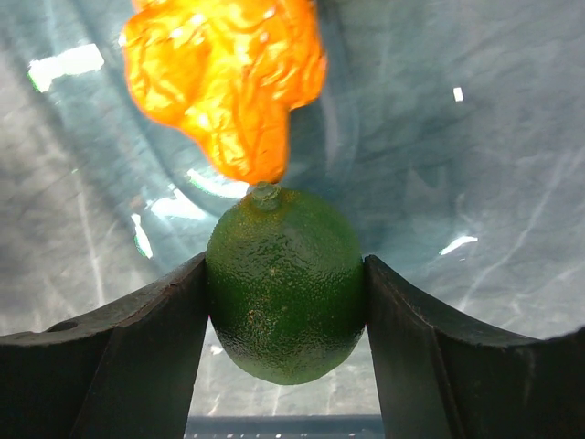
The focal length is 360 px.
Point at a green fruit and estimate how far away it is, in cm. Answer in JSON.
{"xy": [283, 256], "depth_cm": 11.6}
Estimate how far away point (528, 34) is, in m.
0.133
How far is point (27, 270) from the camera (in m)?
0.230
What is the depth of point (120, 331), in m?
0.073
